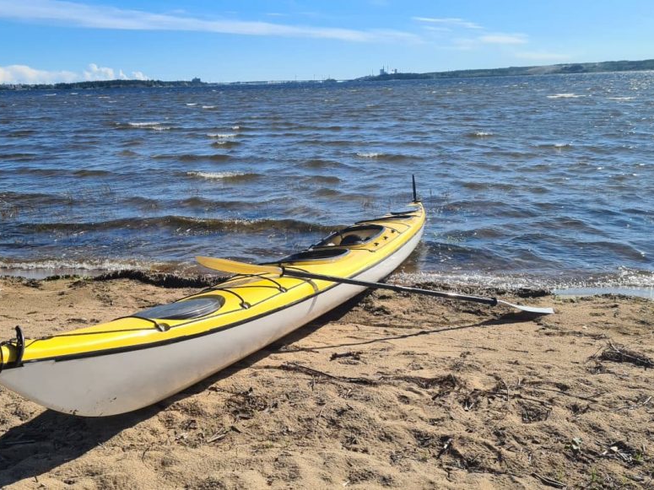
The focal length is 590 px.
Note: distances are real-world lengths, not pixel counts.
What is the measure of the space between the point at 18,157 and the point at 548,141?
52.7ft

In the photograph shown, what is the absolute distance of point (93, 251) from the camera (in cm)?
841

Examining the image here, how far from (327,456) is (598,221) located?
310 inches

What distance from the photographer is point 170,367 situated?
3639 millimetres

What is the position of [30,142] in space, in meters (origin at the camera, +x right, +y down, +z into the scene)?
(-10.76, -3.74, 20.96)

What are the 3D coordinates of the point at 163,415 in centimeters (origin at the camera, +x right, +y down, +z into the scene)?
(-105, 109, 372)

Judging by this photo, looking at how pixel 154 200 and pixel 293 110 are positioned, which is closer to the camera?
pixel 154 200

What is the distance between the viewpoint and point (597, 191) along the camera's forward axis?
11750 millimetres

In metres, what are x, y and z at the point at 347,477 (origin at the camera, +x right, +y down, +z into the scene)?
(0.10, 1.20, 3.06)

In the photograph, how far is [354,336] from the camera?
17.1ft

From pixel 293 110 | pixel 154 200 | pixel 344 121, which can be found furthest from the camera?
pixel 293 110

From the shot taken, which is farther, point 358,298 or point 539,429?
point 358,298

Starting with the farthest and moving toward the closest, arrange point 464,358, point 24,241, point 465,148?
point 465,148 → point 24,241 → point 464,358

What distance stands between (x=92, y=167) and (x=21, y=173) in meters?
1.69

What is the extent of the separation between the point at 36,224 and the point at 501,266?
736 centimetres

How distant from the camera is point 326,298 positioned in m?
5.32

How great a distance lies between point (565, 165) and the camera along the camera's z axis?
14456mm

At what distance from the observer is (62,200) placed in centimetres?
1134

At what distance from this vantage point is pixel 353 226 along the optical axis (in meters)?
7.52

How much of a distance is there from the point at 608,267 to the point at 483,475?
540cm

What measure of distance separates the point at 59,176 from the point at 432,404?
41.2 feet

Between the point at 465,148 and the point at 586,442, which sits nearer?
the point at 586,442

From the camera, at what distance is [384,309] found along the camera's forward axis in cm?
596
